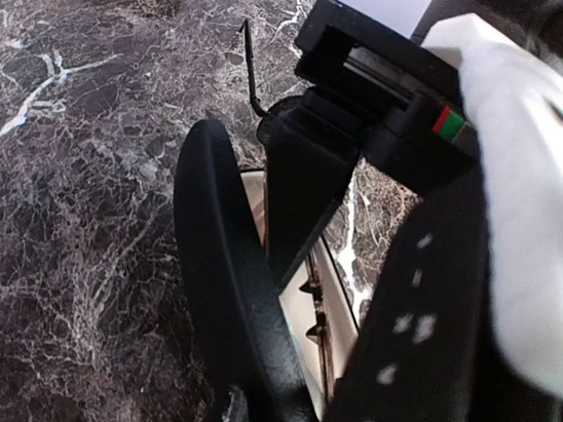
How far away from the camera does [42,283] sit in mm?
129

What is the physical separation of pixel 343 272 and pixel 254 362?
13.4 centimetres

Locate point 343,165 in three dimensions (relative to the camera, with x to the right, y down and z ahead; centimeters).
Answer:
(1.4, -1.0, 7.9)

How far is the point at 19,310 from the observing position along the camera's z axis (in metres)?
0.12

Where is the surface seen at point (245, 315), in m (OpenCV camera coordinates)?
(-0.010, 0.030, 0.097)

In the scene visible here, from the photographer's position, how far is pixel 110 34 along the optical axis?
0.701 ft

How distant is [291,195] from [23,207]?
0.14m

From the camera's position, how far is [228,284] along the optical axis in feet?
0.34

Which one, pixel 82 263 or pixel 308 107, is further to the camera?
pixel 82 263

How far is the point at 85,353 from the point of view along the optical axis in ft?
0.41

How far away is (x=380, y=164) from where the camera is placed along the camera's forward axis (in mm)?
75

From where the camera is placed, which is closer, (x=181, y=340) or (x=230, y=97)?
(x=181, y=340)

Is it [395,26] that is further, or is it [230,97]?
[395,26]

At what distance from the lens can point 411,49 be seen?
0.219 feet

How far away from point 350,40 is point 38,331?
0.16m

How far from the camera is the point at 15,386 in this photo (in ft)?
0.34

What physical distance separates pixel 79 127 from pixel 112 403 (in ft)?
0.47

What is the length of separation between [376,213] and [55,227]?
0.700ft

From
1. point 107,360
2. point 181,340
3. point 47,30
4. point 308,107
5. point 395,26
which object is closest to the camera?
point 308,107

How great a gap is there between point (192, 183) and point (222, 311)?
48 millimetres

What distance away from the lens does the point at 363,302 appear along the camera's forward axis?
0.706 ft

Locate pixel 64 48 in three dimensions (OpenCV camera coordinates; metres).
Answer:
(-0.146, -0.108, 0.188)

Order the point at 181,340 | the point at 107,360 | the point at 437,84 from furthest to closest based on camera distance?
the point at 181,340
the point at 107,360
the point at 437,84
